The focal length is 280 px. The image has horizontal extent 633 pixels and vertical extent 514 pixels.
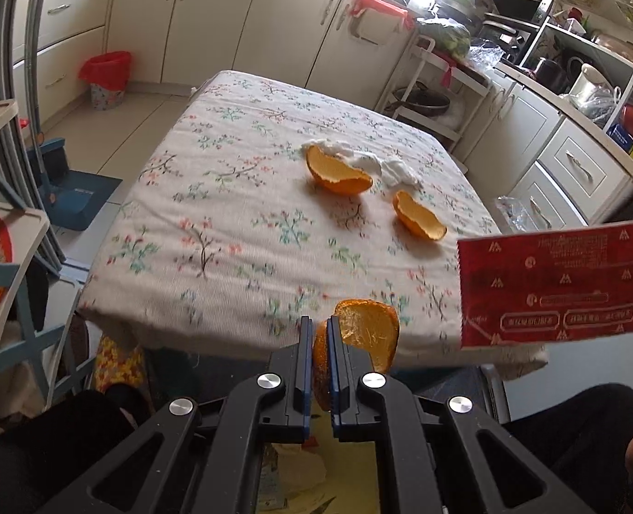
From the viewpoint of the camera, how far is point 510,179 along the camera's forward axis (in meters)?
0.863

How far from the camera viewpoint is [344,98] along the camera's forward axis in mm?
1238

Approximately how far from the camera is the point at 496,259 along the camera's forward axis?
14.0cm

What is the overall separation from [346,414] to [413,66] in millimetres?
1357

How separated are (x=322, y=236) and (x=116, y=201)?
0.758 metres

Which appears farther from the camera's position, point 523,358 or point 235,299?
point 523,358

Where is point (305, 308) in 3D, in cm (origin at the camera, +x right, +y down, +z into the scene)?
(-0.7, 3.5, 19.2)

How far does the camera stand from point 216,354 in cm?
17.0

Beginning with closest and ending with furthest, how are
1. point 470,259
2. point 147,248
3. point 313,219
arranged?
point 470,259
point 147,248
point 313,219

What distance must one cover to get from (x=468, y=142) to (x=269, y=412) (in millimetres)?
1383

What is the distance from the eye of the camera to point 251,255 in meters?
0.204

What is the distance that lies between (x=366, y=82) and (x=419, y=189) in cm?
108.7

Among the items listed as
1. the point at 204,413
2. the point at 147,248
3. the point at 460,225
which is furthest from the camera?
the point at 460,225

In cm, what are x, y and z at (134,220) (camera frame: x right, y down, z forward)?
(-13.8, -2.7, 18.2)

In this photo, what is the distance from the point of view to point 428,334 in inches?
8.45

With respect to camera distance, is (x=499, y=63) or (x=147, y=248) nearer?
(x=147, y=248)

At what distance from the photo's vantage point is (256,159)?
11.46 inches

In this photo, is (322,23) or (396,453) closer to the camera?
(396,453)

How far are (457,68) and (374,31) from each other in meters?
0.381

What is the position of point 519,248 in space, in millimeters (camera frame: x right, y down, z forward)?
(115, -5, 131)

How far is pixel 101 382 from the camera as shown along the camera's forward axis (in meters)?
0.351

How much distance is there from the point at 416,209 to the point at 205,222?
227 mm

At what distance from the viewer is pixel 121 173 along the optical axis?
0.753 meters
